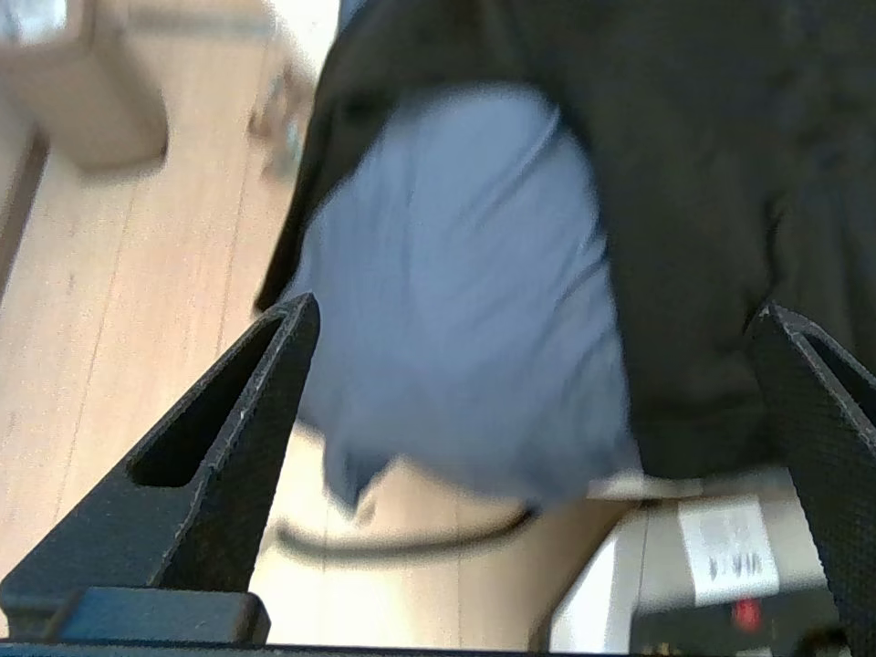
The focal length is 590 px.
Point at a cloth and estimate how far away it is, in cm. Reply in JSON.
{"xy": [464, 381], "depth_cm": 40.2}
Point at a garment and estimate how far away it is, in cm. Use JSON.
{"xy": [826, 140], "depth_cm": 42.0}
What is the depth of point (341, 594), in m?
0.938
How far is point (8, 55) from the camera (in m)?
0.812
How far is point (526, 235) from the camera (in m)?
0.389
